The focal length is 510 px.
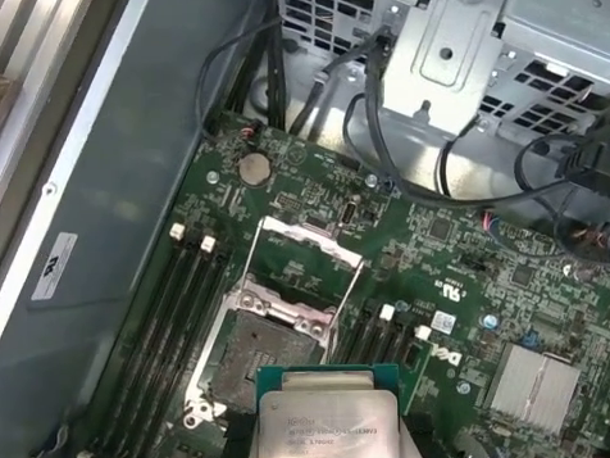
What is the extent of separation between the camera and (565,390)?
0.995 ft

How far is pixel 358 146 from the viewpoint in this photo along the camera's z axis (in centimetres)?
33.9

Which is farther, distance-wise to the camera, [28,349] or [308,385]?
[28,349]

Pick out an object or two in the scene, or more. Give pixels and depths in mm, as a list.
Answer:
- cpu cover (313,241): 321 mm
- green motherboard (470,270): 318 mm

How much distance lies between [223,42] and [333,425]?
0.770ft

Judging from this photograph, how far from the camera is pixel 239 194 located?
1.063 ft

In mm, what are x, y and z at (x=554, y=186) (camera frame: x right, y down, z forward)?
(148, -25, 301)

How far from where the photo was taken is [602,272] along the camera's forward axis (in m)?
0.317

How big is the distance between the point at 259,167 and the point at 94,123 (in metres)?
0.147

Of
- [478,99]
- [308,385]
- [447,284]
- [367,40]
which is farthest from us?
[447,284]

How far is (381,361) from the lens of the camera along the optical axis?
1.003 ft

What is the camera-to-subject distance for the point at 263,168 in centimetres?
32.0

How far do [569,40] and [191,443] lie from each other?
30.6 cm

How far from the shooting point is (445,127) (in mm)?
244

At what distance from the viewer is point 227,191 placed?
1.064 ft

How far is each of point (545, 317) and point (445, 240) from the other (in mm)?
78

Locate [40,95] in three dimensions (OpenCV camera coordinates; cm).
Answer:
(-18.7, -9.4, 35.7)

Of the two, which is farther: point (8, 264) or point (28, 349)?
point (28, 349)
